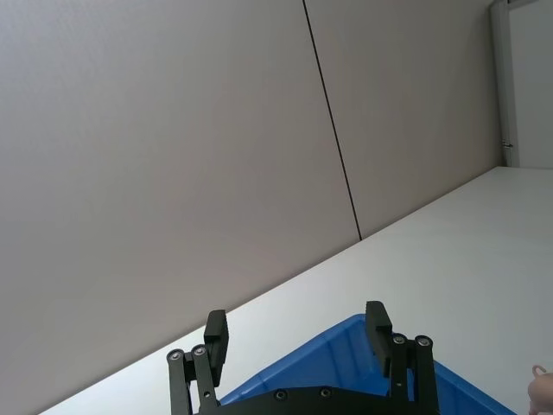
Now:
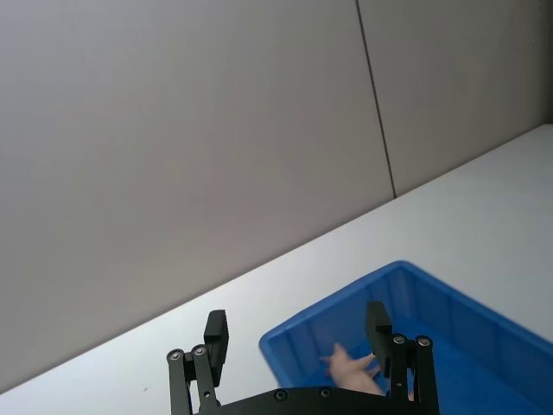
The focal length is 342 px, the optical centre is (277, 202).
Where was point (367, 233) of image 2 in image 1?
[332, 278]
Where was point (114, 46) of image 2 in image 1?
[69, 94]
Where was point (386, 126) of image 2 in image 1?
[348, 170]
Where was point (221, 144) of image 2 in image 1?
[182, 191]
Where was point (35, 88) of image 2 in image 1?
out of view
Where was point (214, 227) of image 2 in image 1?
[174, 276]
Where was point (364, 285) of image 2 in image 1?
[324, 342]
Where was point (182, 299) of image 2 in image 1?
[138, 354]
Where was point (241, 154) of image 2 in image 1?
[202, 200]
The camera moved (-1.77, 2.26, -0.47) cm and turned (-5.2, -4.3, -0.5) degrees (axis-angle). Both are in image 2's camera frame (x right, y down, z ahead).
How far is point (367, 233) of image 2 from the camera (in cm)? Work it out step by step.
Same point in image 1: (332, 278)
Lens distortion: small
Corrected for the turn = (332, 278) rotated by (5.2, 4.3, 0.5) degrees = (357, 247)
Shift in y = 247 - 233 = 14 px
Pixels from centre = 247 - 202 = 45 px
Depth = (focal length × move down - pixels from centre × move ahead) / shift = (342 × 2.26 - 45 × (-0.47)) / 14 = (772.92 - (-21.15)) / 14 = 794.07 / 14 = 56.7 cm
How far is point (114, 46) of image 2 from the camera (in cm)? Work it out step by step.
Same point in image 1: (69, 94)
Lens distortion: small
Corrected for the turn = (69, 94) rotated by (5.2, 4.3, 0.5) degrees = (98, 62)
Shift in x = 98 - 114 = -16 px
Pixels from centre = 98 - 277 = -179 px
Depth = (focal length × move right - pixels from centre × move ahead) / shift = (342 × (-1.77) - (-179) × (-0.47)) / (-16) = (-605.34 - 84.13) / (-16) = -689.47 / (-16) = 43.1 cm
